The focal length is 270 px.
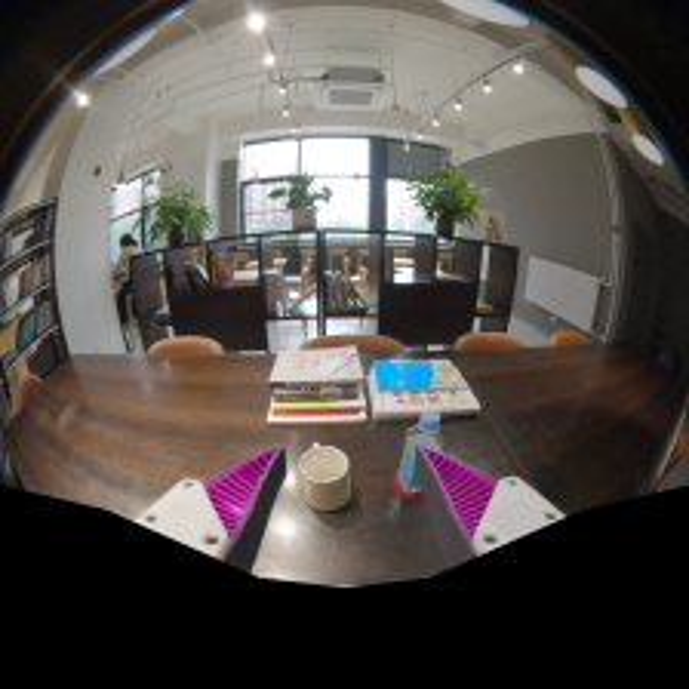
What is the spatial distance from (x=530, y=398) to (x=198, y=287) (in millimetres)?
1959

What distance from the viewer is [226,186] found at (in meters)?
4.82

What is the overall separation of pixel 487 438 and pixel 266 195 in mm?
6205

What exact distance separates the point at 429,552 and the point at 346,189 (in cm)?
625.5

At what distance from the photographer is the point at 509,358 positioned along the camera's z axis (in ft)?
3.08

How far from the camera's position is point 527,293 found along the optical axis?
3433 mm

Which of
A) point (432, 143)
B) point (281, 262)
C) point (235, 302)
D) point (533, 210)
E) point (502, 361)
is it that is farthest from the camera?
point (432, 143)

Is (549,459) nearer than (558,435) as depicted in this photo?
Yes

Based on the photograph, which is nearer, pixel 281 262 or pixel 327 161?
pixel 281 262

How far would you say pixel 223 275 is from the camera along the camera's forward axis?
1.62 m

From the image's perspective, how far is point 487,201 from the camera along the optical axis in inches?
163.13

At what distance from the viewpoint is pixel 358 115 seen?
13.537 ft

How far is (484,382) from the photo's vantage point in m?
0.78

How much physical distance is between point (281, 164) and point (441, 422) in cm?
625.1

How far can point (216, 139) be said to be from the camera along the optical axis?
13.149 ft

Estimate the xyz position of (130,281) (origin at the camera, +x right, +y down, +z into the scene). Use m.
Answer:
(-1.648, -0.478, 1.517)

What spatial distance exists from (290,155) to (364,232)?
4959mm

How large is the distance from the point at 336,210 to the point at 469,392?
574.9 cm

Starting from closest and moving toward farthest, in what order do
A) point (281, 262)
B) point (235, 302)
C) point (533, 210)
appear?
point (235, 302), point (533, 210), point (281, 262)

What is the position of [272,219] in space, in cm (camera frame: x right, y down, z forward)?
(-163.8, -277.3, 542.9)

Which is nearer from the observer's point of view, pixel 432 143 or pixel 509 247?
pixel 509 247

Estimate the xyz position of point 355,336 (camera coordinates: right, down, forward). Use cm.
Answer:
(3.8, -2.7, 104.3)

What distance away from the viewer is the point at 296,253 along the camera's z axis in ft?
17.43
